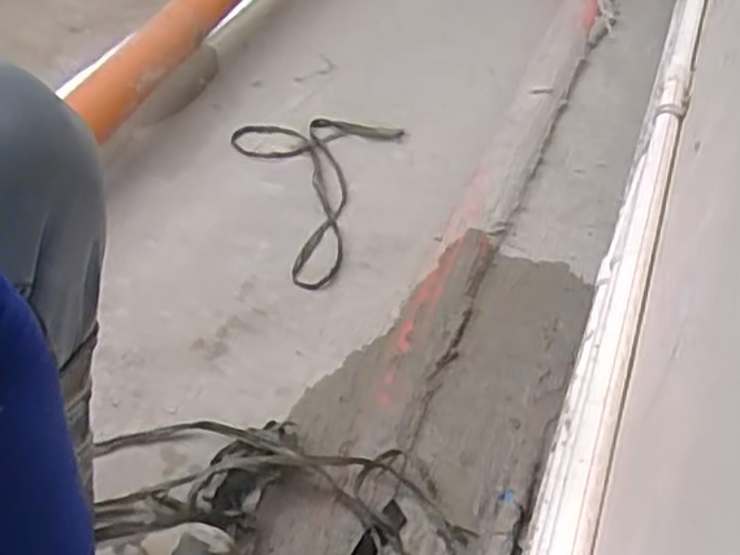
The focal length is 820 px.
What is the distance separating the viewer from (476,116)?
1.383 m

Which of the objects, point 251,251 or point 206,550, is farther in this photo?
point 251,251

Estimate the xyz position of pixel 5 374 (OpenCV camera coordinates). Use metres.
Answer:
(-0.158, 0.042, 0.347)

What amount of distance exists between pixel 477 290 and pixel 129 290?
1.487 ft

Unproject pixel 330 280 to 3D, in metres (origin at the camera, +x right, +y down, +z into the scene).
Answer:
(-0.052, 0.003, 1.085)

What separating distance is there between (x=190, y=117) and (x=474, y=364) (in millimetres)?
690

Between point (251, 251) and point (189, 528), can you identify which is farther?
point (251, 251)

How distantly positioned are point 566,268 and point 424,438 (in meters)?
0.358

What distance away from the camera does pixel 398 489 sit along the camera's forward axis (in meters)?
0.844

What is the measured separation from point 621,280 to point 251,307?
48.1 centimetres

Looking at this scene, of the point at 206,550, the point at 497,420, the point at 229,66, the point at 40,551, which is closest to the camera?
the point at 40,551

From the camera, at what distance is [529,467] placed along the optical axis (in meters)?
0.859

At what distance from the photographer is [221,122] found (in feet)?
4.429

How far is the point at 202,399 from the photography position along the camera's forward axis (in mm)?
918

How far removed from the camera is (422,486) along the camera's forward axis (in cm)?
84.5

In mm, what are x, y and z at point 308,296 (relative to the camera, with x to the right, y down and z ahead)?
(-80, 25, 1063)

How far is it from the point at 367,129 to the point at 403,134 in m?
0.061

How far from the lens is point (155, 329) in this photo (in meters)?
0.998

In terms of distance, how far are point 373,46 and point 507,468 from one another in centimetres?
94.2

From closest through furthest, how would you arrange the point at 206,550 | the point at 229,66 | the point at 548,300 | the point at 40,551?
the point at 40,551, the point at 206,550, the point at 548,300, the point at 229,66

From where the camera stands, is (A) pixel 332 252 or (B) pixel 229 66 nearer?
(A) pixel 332 252

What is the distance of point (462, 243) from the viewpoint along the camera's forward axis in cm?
111.6

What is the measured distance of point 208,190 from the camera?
1.210m
